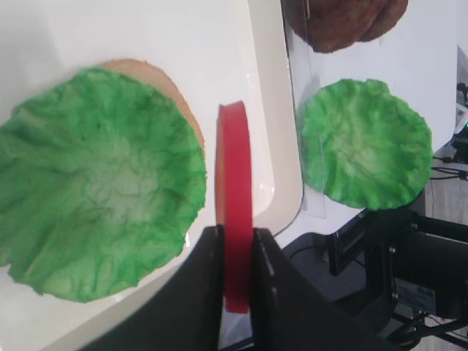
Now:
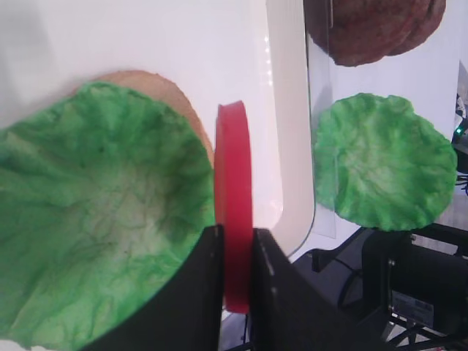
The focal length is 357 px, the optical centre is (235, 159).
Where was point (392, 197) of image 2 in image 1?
[377, 177]
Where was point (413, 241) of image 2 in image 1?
[414, 230]
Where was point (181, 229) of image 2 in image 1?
[174, 201]
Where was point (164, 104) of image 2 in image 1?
[152, 88]
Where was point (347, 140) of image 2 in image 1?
[333, 124]
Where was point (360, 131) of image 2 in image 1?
[344, 116]
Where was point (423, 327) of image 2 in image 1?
[428, 315]
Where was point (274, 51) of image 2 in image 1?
[257, 44]
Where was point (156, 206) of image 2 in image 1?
[150, 178]
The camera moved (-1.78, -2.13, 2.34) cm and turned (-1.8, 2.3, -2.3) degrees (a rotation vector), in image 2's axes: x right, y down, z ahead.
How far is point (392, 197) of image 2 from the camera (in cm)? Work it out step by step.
Same point in image 1: (377, 177)
Lens distortion: small
Without the rotation = (377, 177) rotated by (1.8, -2.3, 2.3) degrees = (360, 171)
Disparity in x = 360 - 392 = -32 px
Pixels from centre = 360 - 235 = 125 px
Depth = (focal length * move right - pixels from centre * move ahead) / disparity = (357 * (-1.78) - 125 * 2.34) / (-32) = (-635.46 - 292.5) / (-32) = -927.96 / (-32) = 29.0 cm
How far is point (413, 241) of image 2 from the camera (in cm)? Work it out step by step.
Same point in image 1: (414, 230)
Lens distortion: small
Without the rotation = (414, 230) rotated by (1.8, -2.3, 2.3) degrees = (393, 224)
Disparity in x = 393 - 413 = -20 px
Pixels from centre = 393 - 235 = 158 px
Depth = (focal length * move right - pixels from centre * move ahead) / disparity = (357 * (-1.78) - 158 * 2.34) / (-20) = (-635.46 - 369.72) / (-20) = -1005.18 / (-20) = 50.3 cm
